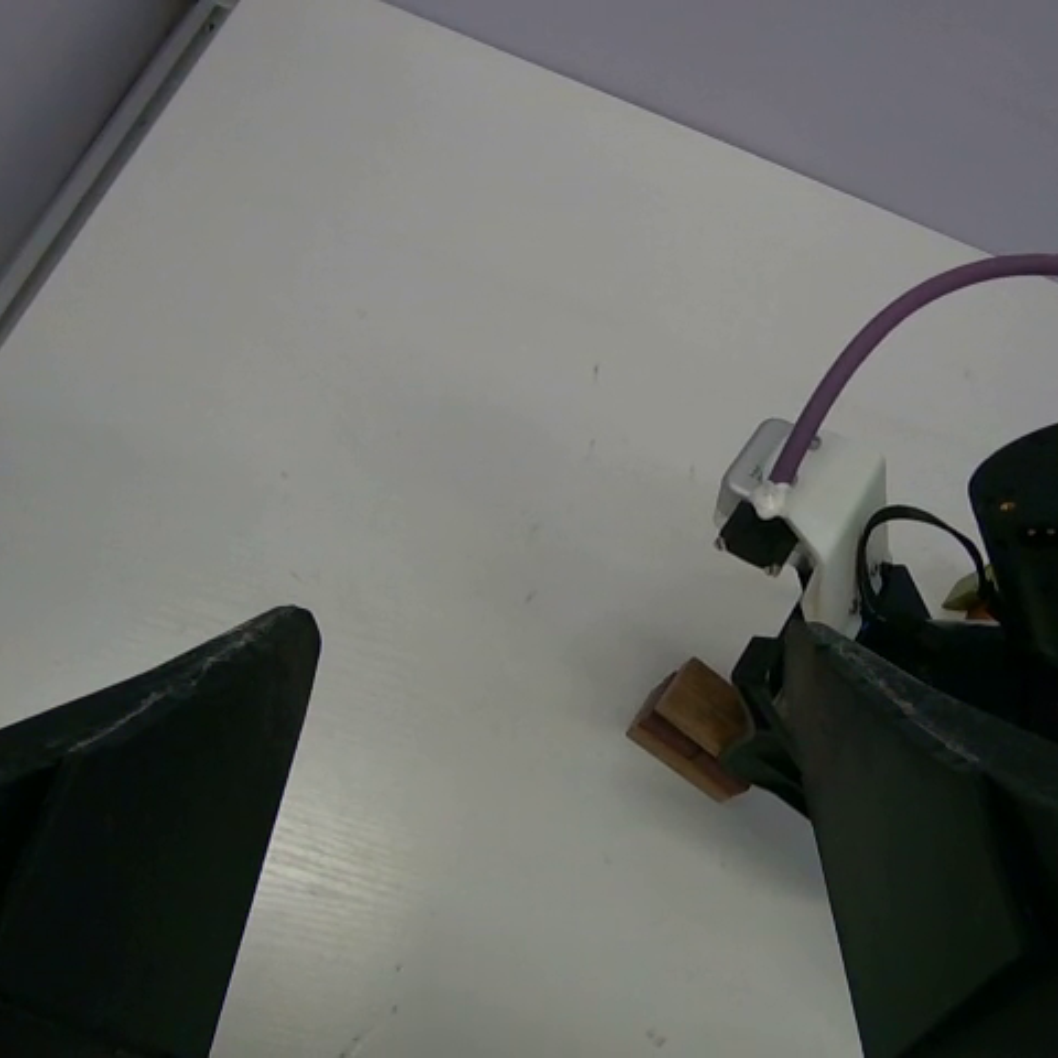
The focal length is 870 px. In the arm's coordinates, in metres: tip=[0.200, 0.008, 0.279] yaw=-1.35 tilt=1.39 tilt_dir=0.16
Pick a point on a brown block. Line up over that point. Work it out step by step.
Brown block: at (691, 717)
Going straight down, the gripper lands at: (375, 857)
Gap right in the image ≈ 0.132 m
Gap up in the image ≈ 0.064 m
Image right, in the arm's axes = (cos(yaw), sin(yaw)) = (cos(-1.35), sin(-1.35)) = (0.219, -0.976)
Image up, in the arm's axes = (-sin(yaw), cos(yaw)) = (0.976, 0.219)
Move = gap right × image right + gap up × image up = 0.132 × (0.219, -0.976) + 0.064 × (0.976, 0.219) = (0.091, -0.115) m
Goal = tip + move = (0.200, 0.008) + (0.091, -0.115) = (0.291, -0.107) m
Length of the move = √(0.091² + (-0.115)²) = 0.147 m
Lined up before moving (within 0.02 m)? 0.147 ≥ 0.02, so no
